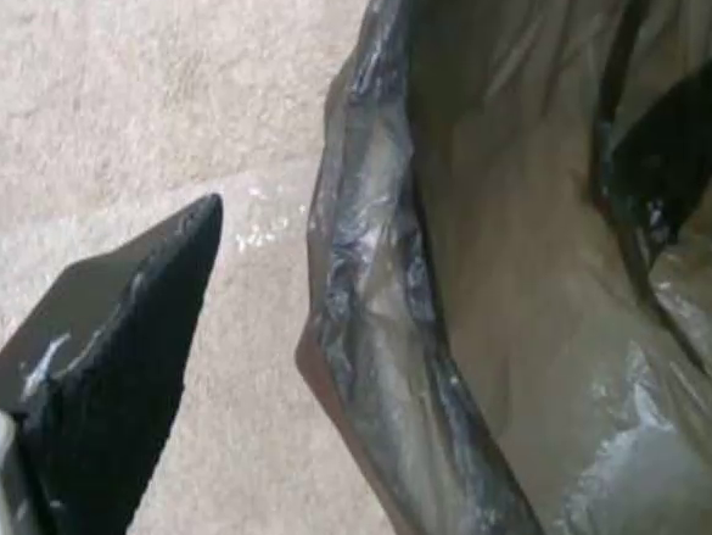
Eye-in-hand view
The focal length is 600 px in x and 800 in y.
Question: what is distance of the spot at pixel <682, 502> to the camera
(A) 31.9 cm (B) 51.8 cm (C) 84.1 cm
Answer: A

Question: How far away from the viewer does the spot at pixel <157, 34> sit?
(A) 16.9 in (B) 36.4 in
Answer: A

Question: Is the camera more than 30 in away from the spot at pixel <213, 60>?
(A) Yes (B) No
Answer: B

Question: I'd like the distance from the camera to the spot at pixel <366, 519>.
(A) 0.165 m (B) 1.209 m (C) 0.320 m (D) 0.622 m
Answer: C

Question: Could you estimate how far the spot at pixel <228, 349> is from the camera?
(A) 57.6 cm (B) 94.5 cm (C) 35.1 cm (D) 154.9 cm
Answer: C

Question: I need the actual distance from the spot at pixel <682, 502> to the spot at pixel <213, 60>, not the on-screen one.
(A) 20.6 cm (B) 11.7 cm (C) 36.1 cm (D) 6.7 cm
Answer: C

